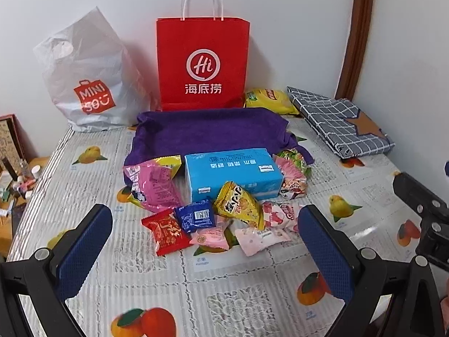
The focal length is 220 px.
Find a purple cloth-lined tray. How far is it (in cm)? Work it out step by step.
Location: (213, 134)
Opposite edges: (133, 137), (295, 136)
Size in the image = sqrt((295 - 133)**2 + (137 - 136)**2) = 162 px
Physical size ~ 36.6 cm
Depth = focal length * physical size / size in the image = 220 * 36.6 / 162 = 49.7 cm
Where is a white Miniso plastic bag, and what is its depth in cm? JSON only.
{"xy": [90, 79], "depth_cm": 45.3}
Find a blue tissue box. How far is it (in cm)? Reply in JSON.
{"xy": [233, 175], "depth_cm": 34.9}
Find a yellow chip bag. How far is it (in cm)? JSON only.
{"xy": [269, 100], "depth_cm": 64.5}
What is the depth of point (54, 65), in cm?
40.2
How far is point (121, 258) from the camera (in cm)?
26.9
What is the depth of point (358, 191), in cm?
38.6
